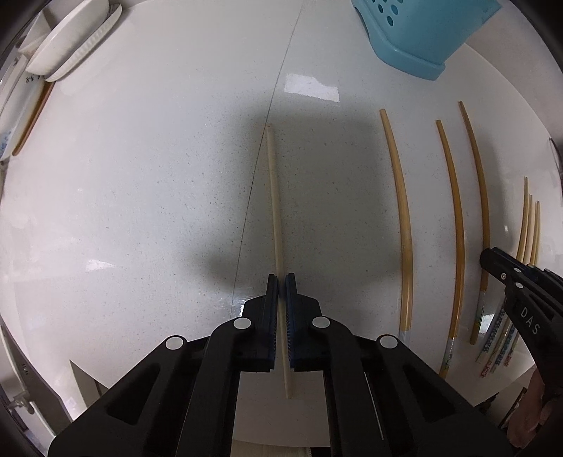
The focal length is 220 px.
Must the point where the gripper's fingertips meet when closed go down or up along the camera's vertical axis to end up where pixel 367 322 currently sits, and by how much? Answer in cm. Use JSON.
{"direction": "down", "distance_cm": 2.2}

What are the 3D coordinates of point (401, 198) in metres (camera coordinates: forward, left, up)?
(0.122, -0.078, 0.021)

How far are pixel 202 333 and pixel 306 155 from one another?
12.5 centimetres

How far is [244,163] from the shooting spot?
0.122 m

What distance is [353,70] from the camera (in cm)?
12.5

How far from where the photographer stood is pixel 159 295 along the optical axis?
119 millimetres

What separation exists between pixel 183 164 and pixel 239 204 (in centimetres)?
4.6

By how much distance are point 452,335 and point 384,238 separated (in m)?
0.110

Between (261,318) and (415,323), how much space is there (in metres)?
0.111

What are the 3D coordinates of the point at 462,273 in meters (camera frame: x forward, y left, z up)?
(0.120, -0.139, -0.032)

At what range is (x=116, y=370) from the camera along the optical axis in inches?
4.60

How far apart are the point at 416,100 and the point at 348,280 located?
15.1cm

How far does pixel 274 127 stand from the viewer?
0.122 metres

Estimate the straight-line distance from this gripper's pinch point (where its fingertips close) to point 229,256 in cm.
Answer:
3.6

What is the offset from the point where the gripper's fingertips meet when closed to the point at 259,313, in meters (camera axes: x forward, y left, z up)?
(-0.044, 0.008, 0.000)

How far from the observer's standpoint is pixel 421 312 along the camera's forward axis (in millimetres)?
119

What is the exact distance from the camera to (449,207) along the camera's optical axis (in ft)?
0.400

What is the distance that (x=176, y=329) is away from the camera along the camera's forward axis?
4.66 inches

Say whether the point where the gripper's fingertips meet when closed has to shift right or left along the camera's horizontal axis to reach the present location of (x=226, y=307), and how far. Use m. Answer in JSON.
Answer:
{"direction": "left", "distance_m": 0.031}

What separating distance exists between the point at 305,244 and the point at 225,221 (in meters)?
0.047

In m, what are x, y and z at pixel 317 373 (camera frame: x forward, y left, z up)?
(0.119, -0.025, -0.092)

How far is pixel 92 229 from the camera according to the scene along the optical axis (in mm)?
120
